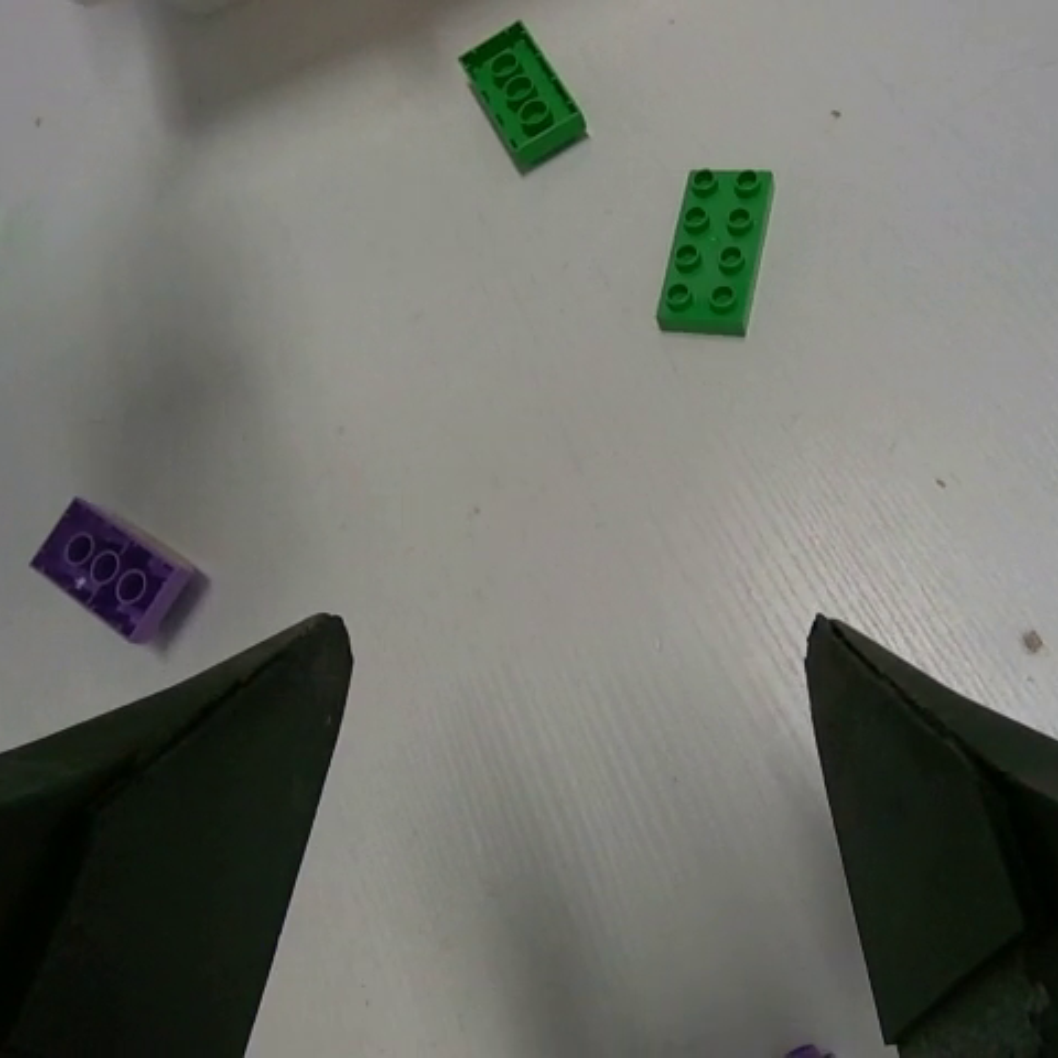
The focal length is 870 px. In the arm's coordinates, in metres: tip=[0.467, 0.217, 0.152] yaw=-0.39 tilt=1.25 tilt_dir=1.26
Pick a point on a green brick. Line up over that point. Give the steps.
Green brick: at (724, 221)
Spot straight below the gripper: (686, 738)
Error right in the image ≈ 0.021 m
Error up in the image ≈ 0.181 m
Image right, in the arm's axes = (cos(yaw), sin(yaw)) = (cos(-0.39), sin(-0.39)) = (0.925, -0.380)
Image up, in the arm's axes = (-sin(yaw), cos(yaw)) = (0.380, 0.925)
Move = error right × image right + error up × image up = 0.021 × (0.925, -0.380) + 0.181 × (0.380, 0.925) = (0.088, 0.159) m
New position = tip + move = (0.467, 0.217) + (0.088, 0.159) = (0.555, 0.376) m
Distance to move = √(0.088² + 0.159²) = 0.182 m
Already lined up (within 0.02 m)? 0.182 ≥ 0.02, so no
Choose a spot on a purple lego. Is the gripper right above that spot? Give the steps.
Purple lego: at (111, 567)
Spot straight below the gripper: (686, 738)
Error right in the image ≈ -0.212 m
Error up in the image ≈ 0.064 m
Image right, in the arm's axes = (cos(yaw), sin(yaw)) = (cos(-0.39), sin(-0.39)) = (0.925, -0.380)
Image up, in the arm's axes = (-sin(yaw), cos(yaw)) = (0.380, 0.925)
Move = error right × image right + error up × image up = -0.212 × (0.925, -0.380) + 0.064 × (0.380, 0.925) = (-0.172, 0.140) m
New position = tip + move = (0.467, 0.217) + (-0.172, 0.140) = (0.295, 0.357) m
Distance to move = √((-0.172)² + 0.140²) = 0.222 m
Lined up (within 0.02 m)? 0.222 ≥ 0.02, so no
